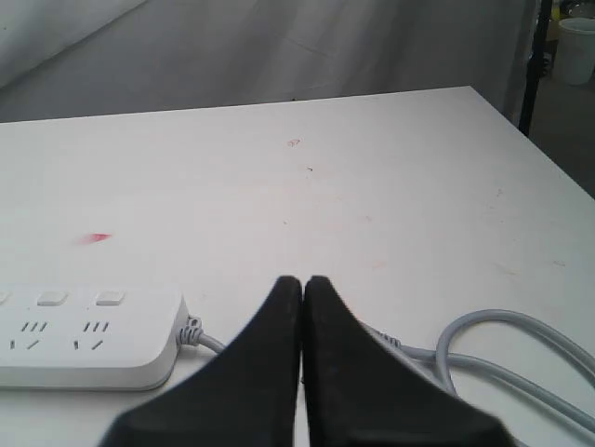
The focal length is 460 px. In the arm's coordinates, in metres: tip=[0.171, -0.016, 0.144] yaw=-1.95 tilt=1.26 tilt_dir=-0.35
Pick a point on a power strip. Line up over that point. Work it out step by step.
Power strip: at (79, 339)
Spot straight below the gripper: below the picture
Offset right in the picture ~ -0.149 m
Offset up in the picture ~ 0.106 m
Picture right, in the arm's axes = (cos(yaw), sin(yaw)) = (cos(-1.95), sin(-1.95)) = (-0.370, -0.929)
Picture up, in the arm's axes = (-sin(yaw), cos(yaw)) = (0.929, -0.370)
Move = offset right * picture right + offset up * picture up = -0.149 * (-0.370, -0.929) + 0.106 * (0.929, -0.370) = (0.154, 0.099) m
Goal = tip + move = (0.171, -0.016) + (0.154, 0.099) = (0.325, 0.083) m
Distance to move = sqrt(0.154**2 + 0.099**2) = 0.183 m
Lined up to begin with (within 0.02 m)? 0.183 >= 0.02, so no
